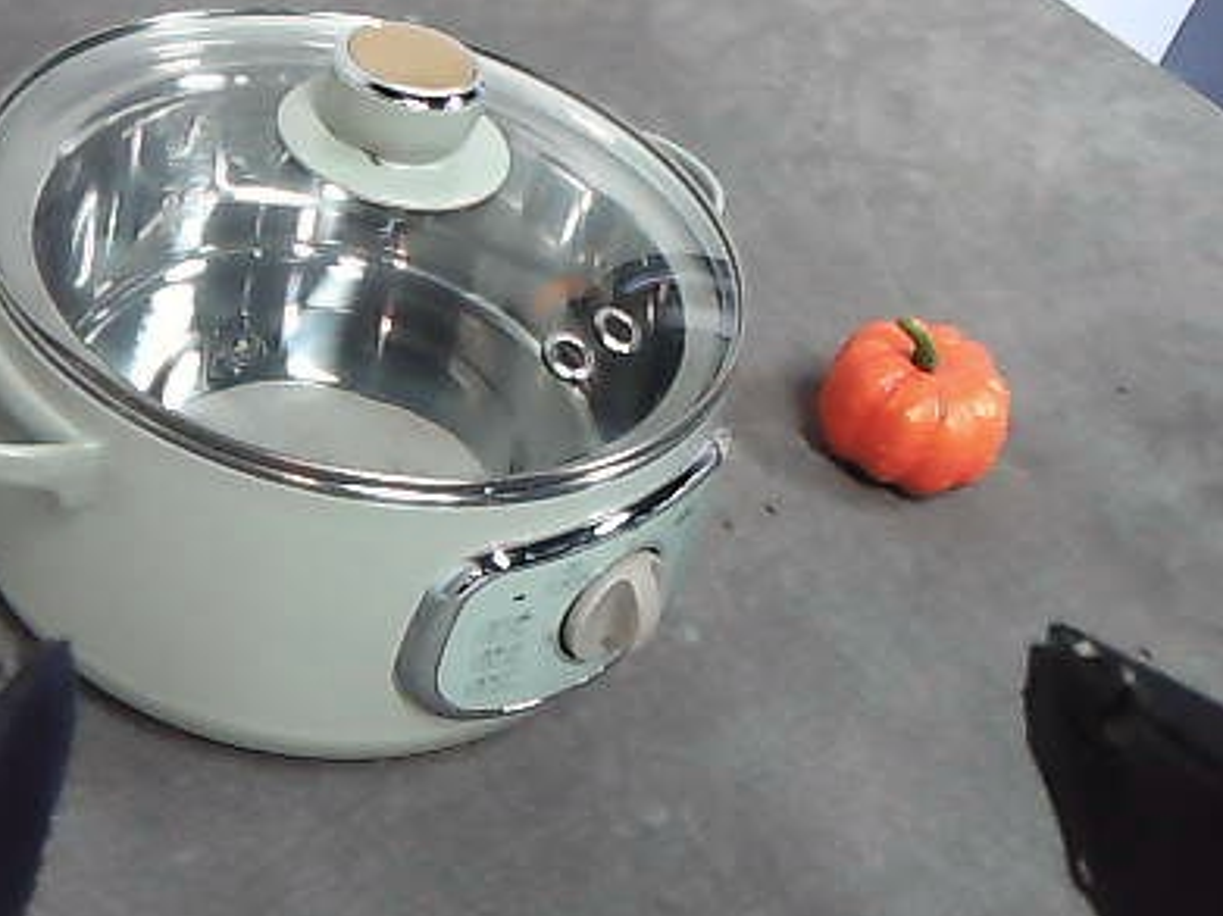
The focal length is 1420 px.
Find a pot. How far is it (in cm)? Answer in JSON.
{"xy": [336, 329], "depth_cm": 56.0}
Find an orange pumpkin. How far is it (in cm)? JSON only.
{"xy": [914, 392], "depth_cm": 60.0}
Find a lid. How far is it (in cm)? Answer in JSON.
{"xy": [342, 251], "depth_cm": 53.7}
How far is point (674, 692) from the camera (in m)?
0.51
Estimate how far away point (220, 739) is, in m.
0.43
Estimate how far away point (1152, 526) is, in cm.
65.0
